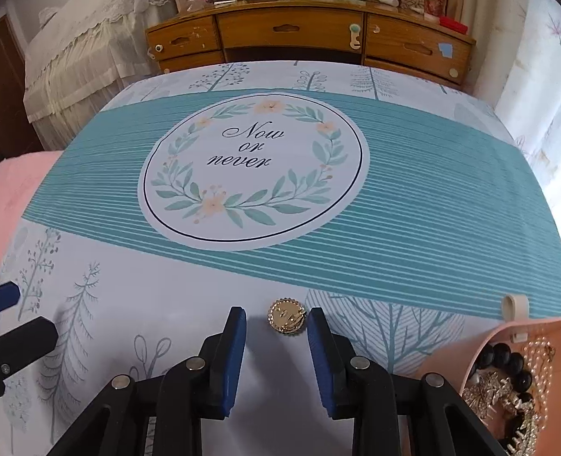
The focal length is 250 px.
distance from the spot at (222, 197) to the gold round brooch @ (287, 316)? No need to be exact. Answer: 10 cm or so.
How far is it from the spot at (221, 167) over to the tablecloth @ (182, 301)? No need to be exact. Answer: Around 11 cm, point to point.
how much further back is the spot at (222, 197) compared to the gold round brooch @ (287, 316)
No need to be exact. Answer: That's about 5 cm.
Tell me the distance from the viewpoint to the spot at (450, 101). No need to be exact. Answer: 26 cm, roughly.
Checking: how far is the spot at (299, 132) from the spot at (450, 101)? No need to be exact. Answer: Approximately 24 cm.
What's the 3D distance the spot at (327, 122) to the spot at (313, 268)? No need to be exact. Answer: I get 15 cm.
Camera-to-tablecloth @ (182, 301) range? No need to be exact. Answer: About 14 cm from the camera.
